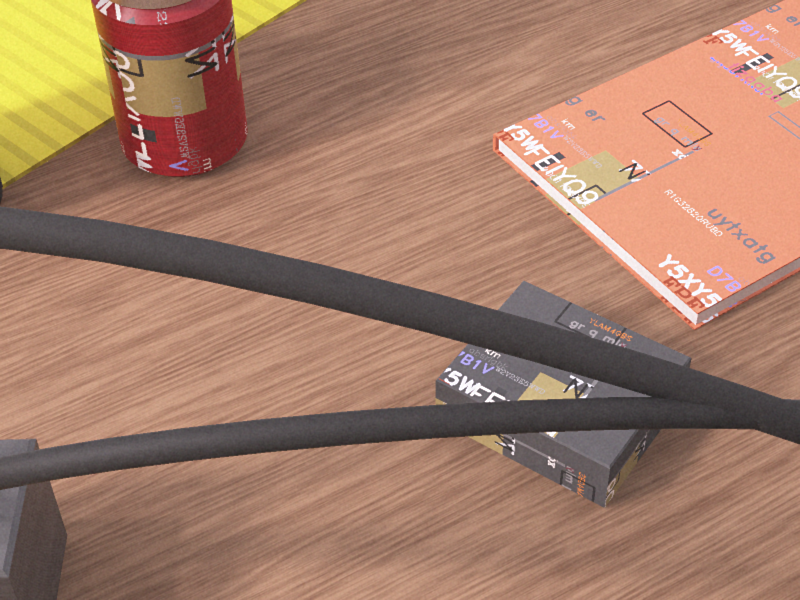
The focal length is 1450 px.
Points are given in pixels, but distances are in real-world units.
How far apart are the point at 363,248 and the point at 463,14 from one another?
202 mm

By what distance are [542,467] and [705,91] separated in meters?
0.265

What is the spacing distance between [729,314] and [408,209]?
0.167 metres

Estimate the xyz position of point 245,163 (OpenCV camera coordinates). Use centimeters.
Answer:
(-8.1, -7.1, 75.5)

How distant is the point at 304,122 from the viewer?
30.61 inches

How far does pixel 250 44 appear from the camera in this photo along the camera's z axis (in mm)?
827

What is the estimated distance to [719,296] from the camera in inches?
26.23

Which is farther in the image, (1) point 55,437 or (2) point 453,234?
(2) point 453,234

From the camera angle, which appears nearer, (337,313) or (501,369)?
(501,369)

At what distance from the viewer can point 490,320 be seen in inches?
16.63

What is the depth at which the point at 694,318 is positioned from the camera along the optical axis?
0.667m

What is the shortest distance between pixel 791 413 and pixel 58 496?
0.313 m

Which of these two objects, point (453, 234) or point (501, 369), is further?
point (453, 234)

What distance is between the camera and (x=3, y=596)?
513mm

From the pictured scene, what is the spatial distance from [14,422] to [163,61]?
0.604 ft

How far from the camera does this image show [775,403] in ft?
1.475

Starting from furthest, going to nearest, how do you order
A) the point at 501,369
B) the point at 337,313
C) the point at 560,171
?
the point at 560,171, the point at 337,313, the point at 501,369

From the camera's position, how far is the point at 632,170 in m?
0.728

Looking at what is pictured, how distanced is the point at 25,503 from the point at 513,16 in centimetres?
44.2

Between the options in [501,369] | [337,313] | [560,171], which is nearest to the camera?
[501,369]

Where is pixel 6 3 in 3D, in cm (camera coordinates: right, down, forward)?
(-23.2, -17.5, 85.5)

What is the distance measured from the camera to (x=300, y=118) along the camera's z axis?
0.780 metres

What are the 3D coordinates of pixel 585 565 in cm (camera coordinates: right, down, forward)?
(7.4, 10.7, 58.1)
